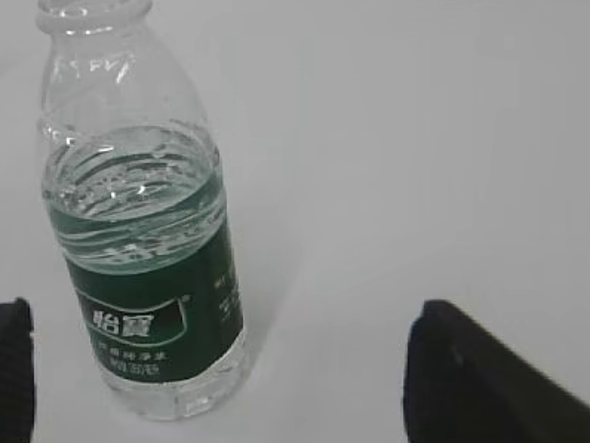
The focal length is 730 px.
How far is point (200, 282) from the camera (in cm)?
24.1
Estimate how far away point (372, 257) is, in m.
0.333
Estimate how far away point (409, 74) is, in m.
0.461
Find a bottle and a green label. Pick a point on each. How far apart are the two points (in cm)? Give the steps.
Bottle: at (132, 180), depth ≈ 21.9 cm
Green label: at (162, 323), depth ≈ 24.3 cm
Difference across the image ≈ 4.9 cm
Depth difference = 24.3 − 21.9 = 2.4 cm
Distance = √(difference across the image² + depth difference²) = √(4.9² + 2.4²) = 5.5 cm
